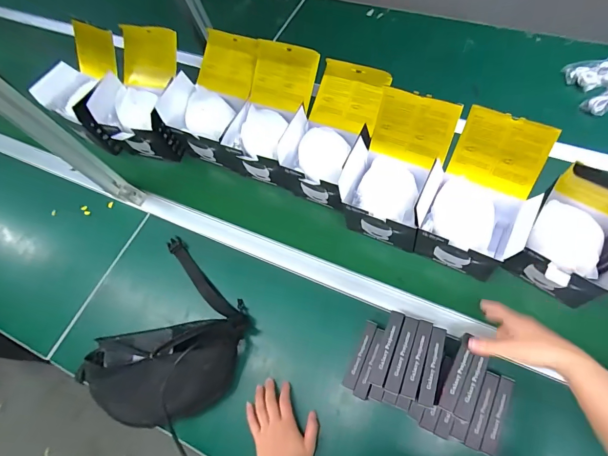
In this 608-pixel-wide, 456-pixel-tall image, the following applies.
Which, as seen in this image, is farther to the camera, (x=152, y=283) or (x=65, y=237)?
(x=65, y=237)

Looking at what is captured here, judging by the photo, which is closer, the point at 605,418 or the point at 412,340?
the point at 605,418

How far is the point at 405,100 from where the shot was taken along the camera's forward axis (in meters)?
0.588

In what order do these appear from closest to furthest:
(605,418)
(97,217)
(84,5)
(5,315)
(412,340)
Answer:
(605,418)
(412,340)
(5,315)
(97,217)
(84,5)

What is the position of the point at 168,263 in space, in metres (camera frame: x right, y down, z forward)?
(-0.290, 0.077, 0.797)

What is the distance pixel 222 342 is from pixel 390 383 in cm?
31.5

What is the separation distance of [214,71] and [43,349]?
0.779 m

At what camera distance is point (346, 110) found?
696 millimetres

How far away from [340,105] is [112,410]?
68.0 cm

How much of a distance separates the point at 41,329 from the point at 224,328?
53.8 cm

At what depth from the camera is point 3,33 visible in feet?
3.031

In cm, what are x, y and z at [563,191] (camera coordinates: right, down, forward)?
(45.6, -6.4, 56.8)

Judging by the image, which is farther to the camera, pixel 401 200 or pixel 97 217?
pixel 97 217

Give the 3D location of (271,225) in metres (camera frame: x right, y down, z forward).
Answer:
(-0.088, -0.007, 1.009)

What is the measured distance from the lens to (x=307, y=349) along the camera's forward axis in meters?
0.689

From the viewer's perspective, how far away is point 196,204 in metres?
0.941

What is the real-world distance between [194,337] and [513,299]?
0.678m

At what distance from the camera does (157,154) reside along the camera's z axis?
846 mm

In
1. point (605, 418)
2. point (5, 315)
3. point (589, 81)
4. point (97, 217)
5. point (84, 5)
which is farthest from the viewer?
point (84, 5)

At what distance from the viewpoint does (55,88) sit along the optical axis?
2.742 feet

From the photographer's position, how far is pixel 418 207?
621mm

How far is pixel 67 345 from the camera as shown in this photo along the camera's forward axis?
2.493 ft

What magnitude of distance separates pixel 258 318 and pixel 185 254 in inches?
8.16
